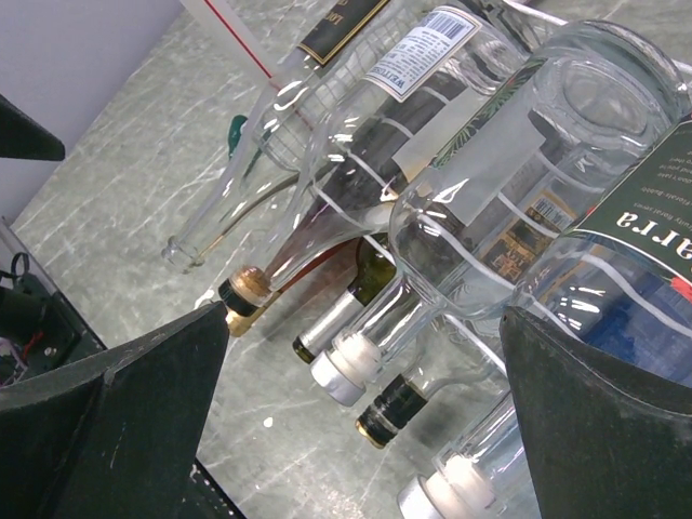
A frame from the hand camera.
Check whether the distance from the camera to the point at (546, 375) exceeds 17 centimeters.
Nope
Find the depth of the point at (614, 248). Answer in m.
0.169
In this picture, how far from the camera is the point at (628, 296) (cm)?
16.5
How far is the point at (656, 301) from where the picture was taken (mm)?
157
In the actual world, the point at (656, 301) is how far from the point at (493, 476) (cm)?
9.2
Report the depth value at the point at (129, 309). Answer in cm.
60.8
